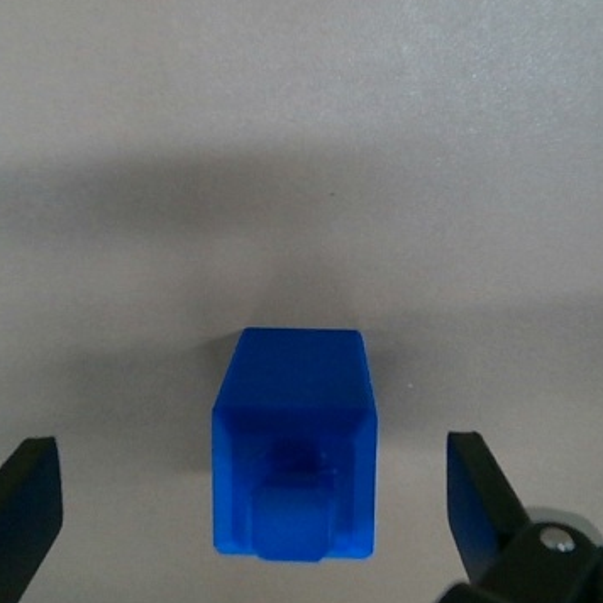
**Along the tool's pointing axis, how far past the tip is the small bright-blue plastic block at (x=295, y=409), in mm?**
22 mm

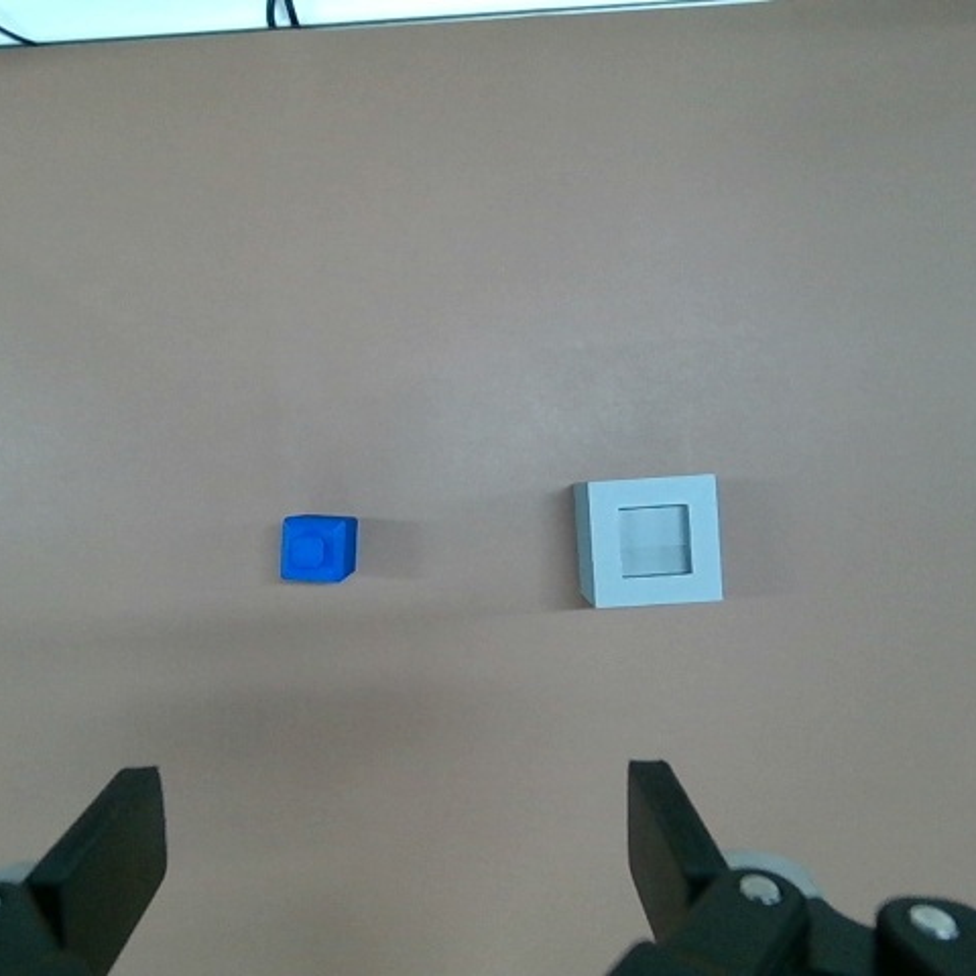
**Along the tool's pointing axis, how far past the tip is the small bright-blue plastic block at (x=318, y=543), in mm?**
403 mm

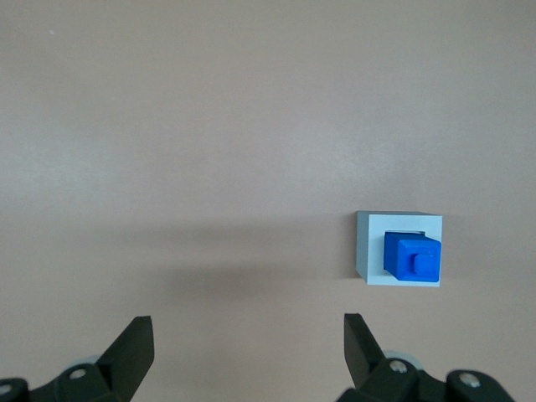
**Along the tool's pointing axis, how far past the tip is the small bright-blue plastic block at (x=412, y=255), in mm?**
195 mm

